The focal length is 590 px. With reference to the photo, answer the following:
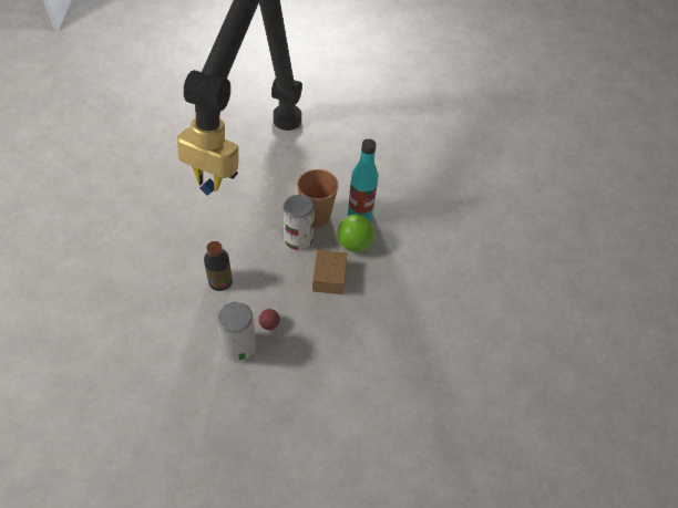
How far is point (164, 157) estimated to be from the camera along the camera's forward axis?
4.813 feet

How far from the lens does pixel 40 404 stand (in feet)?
3.567

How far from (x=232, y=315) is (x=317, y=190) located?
0.410 m

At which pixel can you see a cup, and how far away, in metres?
(319, 188), 1.354 metres

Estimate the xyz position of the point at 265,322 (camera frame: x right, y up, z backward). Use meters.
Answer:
(-0.146, -0.136, -1.171)

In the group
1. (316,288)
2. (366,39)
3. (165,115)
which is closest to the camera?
(316,288)

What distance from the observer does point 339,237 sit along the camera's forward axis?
1.292m

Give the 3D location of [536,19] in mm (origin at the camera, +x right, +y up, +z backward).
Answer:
(670, 796, -1943)

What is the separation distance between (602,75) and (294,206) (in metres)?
1.146

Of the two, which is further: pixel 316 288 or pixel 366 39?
pixel 366 39

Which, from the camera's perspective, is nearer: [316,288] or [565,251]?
[316,288]

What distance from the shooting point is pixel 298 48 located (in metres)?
1.770

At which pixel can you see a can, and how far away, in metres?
(298, 221), 1.235 metres

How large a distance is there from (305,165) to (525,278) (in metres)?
0.600

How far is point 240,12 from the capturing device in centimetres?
104.8

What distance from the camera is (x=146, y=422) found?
1.079 m

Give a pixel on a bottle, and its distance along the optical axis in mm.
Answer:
(217,267), 1179 mm

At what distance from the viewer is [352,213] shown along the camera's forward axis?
53.31 inches

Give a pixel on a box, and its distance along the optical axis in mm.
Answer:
(329, 272), 1239 mm

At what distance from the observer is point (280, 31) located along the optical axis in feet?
4.126

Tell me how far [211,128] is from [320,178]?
33.9cm
